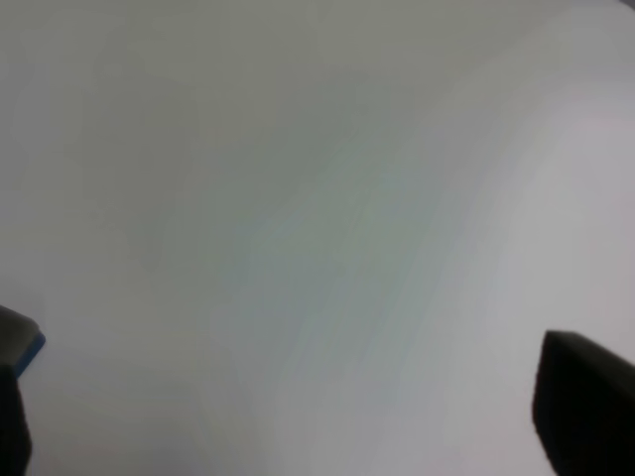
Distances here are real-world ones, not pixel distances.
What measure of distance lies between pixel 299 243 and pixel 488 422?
7.01 inches

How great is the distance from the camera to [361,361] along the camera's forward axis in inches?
15.63

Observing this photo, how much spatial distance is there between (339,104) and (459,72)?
4.55 inches

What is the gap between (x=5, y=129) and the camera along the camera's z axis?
1.665 ft

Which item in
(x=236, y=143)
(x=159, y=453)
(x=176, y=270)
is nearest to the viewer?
(x=159, y=453)

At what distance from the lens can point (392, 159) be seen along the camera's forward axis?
0.494 m

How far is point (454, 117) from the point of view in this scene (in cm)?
52.0

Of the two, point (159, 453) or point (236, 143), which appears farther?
point (236, 143)

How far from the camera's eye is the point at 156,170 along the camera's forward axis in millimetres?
486

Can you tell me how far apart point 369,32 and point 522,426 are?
0.384 metres

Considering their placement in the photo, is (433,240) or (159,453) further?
(433,240)

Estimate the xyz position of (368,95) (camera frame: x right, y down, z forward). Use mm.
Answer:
(39, -136, 533)

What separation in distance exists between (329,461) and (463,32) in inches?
16.45

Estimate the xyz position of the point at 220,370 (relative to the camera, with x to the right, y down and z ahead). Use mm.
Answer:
(-66, 77, 393)

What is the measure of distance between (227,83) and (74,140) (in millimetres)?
137

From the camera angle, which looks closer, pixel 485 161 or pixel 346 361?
pixel 346 361

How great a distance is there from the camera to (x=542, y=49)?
570 mm

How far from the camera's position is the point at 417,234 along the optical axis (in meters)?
0.453

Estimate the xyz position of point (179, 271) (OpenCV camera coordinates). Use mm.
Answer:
(-103, 15, 435)

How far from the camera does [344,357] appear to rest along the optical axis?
0.398m

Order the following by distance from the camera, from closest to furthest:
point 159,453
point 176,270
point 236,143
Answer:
1. point 159,453
2. point 176,270
3. point 236,143

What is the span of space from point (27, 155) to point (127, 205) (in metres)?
0.101

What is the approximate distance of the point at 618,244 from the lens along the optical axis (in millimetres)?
452
